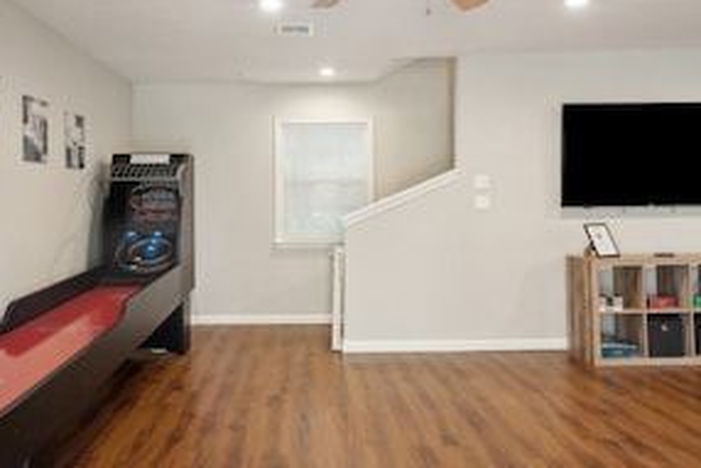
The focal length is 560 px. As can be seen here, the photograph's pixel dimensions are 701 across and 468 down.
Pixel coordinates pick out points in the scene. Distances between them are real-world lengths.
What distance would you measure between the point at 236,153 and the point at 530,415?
361 centimetres

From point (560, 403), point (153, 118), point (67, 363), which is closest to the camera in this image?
point (67, 363)

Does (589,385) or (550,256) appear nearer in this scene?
(589,385)

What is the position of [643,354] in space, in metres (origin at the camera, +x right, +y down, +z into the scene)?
(2.19, 0.89, 4.52)

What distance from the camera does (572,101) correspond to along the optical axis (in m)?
4.76

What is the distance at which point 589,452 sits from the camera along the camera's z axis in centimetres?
300

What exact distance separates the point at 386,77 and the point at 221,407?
12.1 feet

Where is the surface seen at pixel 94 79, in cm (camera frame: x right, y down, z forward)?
(-214, -128, 441)

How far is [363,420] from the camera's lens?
131 inches

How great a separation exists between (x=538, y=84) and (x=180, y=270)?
3.35 m

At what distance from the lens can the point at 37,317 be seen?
3.28 m

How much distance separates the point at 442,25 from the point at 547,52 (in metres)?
1.30

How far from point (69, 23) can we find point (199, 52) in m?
1.04

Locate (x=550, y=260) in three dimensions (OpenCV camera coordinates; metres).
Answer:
(1.62, 0.20, 4.82)

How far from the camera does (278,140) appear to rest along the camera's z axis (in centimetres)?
561

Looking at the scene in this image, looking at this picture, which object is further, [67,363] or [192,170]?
[192,170]

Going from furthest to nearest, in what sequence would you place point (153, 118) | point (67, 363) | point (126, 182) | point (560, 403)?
point (153, 118), point (126, 182), point (560, 403), point (67, 363)

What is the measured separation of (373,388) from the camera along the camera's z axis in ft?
12.8

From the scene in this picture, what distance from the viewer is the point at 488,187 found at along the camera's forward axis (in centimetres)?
475

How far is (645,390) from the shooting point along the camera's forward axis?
13.1 ft

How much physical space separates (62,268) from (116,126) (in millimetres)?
1645

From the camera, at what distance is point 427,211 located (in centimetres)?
471
